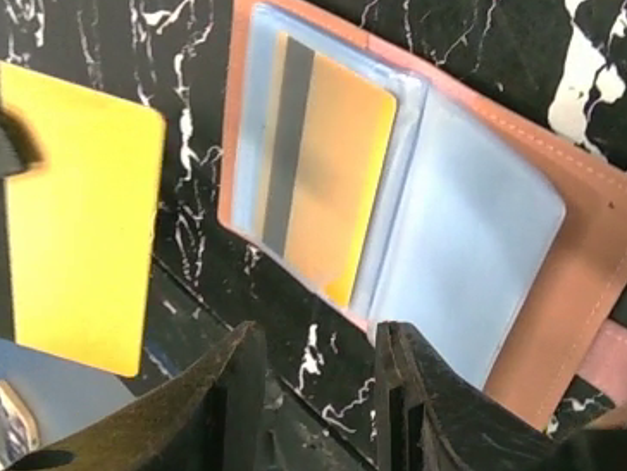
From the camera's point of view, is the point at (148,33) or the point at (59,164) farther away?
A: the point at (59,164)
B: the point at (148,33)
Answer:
B
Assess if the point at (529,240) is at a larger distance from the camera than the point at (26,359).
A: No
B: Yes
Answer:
A
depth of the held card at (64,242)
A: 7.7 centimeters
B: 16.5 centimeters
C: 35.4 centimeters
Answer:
B
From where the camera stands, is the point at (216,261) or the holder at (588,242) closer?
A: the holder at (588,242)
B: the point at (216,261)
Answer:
A
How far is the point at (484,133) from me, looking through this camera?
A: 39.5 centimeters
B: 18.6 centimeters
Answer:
B
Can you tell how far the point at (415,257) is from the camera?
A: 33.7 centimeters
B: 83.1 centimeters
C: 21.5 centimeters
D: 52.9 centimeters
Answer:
C
